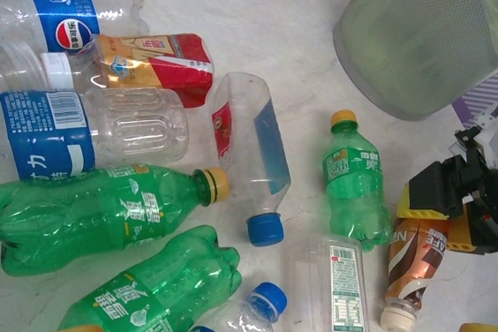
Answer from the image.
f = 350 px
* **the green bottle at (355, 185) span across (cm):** 6
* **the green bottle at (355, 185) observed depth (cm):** 35
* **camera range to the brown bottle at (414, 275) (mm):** 354
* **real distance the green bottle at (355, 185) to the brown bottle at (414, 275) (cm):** 11
